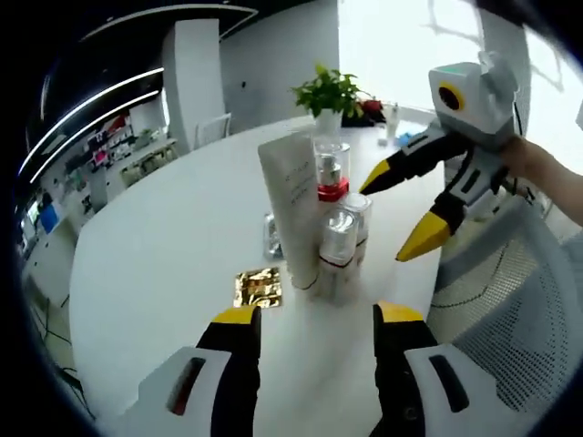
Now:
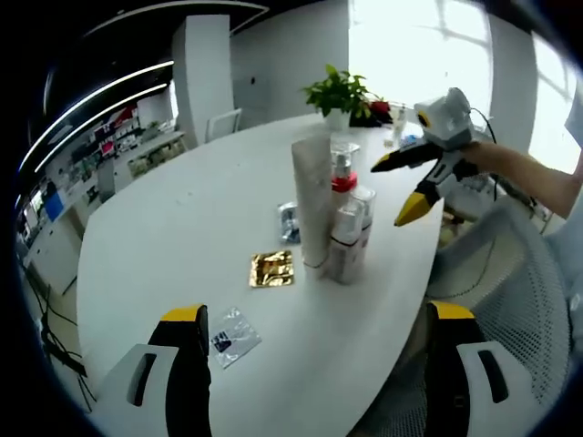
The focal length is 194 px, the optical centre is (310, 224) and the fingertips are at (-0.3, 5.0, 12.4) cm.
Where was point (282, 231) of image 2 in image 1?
[269, 244]
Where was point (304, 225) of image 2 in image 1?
[286, 240]
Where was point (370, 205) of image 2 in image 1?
[365, 216]
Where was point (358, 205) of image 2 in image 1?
[351, 217]
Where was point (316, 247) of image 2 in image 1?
[303, 266]
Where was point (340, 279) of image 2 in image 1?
[332, 300]
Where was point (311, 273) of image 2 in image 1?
[301, 295]
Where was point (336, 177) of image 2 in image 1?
[323, 185]
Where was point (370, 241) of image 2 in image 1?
[365, 257]
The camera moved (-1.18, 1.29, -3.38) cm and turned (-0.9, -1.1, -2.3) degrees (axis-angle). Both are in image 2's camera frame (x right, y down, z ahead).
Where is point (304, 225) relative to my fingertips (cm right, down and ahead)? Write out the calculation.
In image 1: (286, 240)
Lens distortion: small
Corrected for the turn = (286, 240) rotated by (0.9, 1.1, 2.3) degrees = (289, 236)
Parallax in x = 289 − 304 = -15 px
Pixels from centre = 289 − 310 = -21 px
Depth = (focal length × move right − pixels from centre × move ahead) / parallax = (194 × (-1.18) − (-21) × (-3.38)) / (-15) = (-228.92 − 70.98) / (-15) = -299.9 / (-15) = 20.0 cm
Right of the camera = (x − centre x) × depth / focal length = (304 − 310) × 20.0 / 194 = -0.6 cm
Down from the camera = (y − centre y) × depth / focal length = (225 − 224) × 20.0 / 194 = 0.1 cm
Offset = (right, down, depth) − fingertips = (-0.6, 0.1, 20.0) − (-0.3, 5.0, 12.4) = (-0.3, -4.9, 7.6) cm
Is that point where the fingertips would close? no
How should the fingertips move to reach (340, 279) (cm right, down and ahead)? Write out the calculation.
In image 1: (332, 300)
Lens distortion: too large to triangulate
Depth ≈ 25.0 cm
Right of the camera ≈ 4.0 cm
Down from the camera ≈ 7.4 cm
Offset = (right, down, depth) − fingertips = (4.0, 7.4, 25.0) − (-0.3, 5.0, 12.4) = (4.3, 2.4, 12.6) cm
Is that point where the fingertips would close? no
